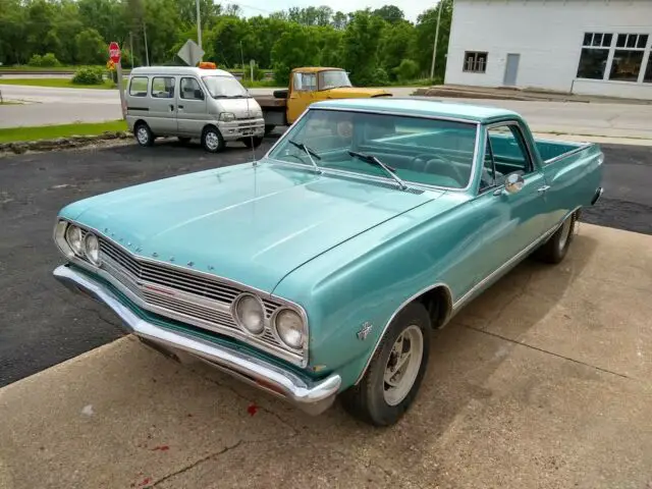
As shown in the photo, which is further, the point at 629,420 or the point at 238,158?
the point at 238,158

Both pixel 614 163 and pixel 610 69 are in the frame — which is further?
pixel 610 69

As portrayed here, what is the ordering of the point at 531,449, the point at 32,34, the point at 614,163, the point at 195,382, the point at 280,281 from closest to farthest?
1. the point at 280,281
2. the point at 531,449
3. the point at 195,382
4. the point at 614,163
5. the point at 32,34

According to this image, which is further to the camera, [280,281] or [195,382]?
[195,382]

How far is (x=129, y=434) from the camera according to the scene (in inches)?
106

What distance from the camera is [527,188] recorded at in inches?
153

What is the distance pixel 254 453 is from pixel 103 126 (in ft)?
47.7

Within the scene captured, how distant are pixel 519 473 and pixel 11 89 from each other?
38.0m

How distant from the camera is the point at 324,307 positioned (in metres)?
2.09

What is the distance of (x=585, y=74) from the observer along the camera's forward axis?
31484 mm

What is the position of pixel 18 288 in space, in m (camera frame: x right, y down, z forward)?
(-2.60, 0.38, 4.38)

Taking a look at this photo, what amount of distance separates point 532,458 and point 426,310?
0.90m

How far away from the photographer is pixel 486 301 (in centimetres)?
443

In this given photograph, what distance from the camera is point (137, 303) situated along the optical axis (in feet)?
8.59

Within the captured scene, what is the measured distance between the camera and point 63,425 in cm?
275

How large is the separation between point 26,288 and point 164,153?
8.17 m

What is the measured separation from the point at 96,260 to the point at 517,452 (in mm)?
2497

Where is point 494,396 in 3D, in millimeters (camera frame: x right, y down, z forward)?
(1008, 911, 3090)

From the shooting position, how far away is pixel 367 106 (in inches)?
154

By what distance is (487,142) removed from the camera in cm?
356

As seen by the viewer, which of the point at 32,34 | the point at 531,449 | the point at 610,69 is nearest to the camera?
the point at 531,449

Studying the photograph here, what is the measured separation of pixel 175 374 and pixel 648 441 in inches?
107

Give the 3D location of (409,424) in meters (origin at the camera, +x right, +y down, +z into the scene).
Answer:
(0.46, 0.99, 2.83)
